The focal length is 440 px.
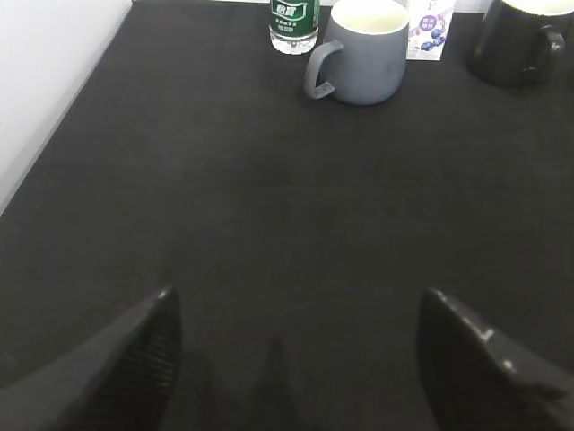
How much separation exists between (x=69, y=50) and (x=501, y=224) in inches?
18.93

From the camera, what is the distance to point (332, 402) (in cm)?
27.0

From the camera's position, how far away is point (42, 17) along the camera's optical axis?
1.497 ft

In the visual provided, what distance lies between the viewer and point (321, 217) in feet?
1.200

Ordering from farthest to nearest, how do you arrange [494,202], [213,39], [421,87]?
[213,39], [421,87], [494,202]

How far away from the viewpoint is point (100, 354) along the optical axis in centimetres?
7.4

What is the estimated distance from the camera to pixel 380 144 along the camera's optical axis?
428mm

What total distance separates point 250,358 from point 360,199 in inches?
6.44

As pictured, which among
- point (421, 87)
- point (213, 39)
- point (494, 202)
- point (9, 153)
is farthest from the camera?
point (213, 39)

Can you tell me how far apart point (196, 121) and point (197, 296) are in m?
0.199

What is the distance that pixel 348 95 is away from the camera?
1.487ft

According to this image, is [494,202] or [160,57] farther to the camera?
[160,57]

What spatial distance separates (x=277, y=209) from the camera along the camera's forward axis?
371 millimetres

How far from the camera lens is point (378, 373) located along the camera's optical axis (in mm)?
282

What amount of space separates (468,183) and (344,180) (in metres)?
0.109

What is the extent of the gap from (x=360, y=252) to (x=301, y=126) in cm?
16.0

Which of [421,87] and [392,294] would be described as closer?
[392,294]

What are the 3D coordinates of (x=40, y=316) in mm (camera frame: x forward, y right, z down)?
(304, -168, 79)

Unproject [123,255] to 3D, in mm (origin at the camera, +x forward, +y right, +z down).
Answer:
(338, -125, 42)

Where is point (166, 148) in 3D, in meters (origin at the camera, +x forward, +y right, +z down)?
(0.419, -0.115, -0.049)

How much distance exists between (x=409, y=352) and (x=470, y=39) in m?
0.439

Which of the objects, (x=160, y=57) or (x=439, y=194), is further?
(x=160, y=57)

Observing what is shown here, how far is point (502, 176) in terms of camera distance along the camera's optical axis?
40.1 centimetres
